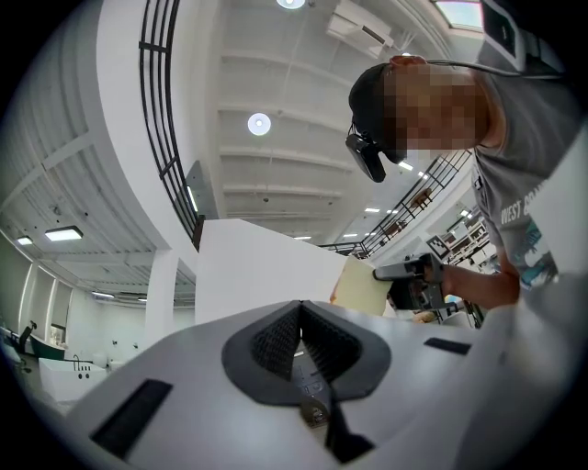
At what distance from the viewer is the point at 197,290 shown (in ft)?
6.557

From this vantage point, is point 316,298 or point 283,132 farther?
point 283,132

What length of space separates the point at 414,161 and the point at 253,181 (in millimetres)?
7623

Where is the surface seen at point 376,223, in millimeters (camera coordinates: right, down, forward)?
(5601, -917, 8898)

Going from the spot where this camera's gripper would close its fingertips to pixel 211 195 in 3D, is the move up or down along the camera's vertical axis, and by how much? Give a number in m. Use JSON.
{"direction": "up", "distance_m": 1.300}

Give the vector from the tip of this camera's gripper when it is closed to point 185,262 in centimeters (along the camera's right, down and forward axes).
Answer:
(-163.4, 32.2, 161.2)

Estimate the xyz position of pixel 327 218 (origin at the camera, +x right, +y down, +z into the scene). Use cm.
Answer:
(187.0, -104.4, 802.7)

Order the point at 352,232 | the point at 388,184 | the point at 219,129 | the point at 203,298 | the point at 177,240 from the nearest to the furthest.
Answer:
1. the point at 177,240
2. the point at 203,298
3. the point at 219,129
4. the point at 388,184
5. the point at 352,232

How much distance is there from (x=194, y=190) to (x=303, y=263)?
197.13 inches

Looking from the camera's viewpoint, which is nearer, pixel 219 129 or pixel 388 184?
pixel 219 129

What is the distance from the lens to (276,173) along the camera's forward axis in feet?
16.819

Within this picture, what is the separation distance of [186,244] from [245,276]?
113.8 centimetres

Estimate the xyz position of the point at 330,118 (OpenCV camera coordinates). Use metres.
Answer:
(1.120, -3.828, 3.653)

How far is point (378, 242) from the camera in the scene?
21.386 feet

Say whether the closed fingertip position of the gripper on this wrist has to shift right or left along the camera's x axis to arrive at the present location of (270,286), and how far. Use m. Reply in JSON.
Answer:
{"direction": "left", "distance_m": 0.458}

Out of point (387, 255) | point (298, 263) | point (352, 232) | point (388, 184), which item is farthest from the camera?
point (352, 232)

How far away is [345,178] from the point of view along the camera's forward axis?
5.962 m

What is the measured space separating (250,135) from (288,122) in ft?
4.254

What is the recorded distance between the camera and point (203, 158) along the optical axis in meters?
2.760

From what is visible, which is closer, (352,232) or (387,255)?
(387,255)

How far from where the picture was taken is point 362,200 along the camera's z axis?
6.972 meters

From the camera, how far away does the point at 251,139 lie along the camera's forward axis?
12.785ft

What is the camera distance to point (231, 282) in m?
2.254

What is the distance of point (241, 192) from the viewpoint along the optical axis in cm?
539.7

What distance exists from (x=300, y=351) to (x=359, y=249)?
6.159m

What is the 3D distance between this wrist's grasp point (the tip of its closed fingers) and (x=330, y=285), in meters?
2.875

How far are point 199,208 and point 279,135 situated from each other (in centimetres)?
426.9
